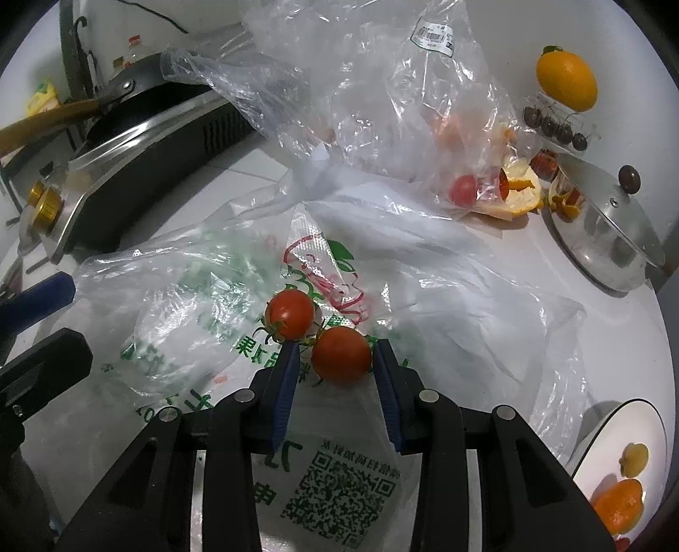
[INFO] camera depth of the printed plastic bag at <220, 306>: 0.15 m
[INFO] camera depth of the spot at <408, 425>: 0.07 m
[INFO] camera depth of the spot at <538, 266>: 0.17 m
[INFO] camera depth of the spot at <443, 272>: 0.14 m
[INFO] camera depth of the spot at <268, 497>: 0.09 m
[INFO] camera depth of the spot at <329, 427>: 0.11 m
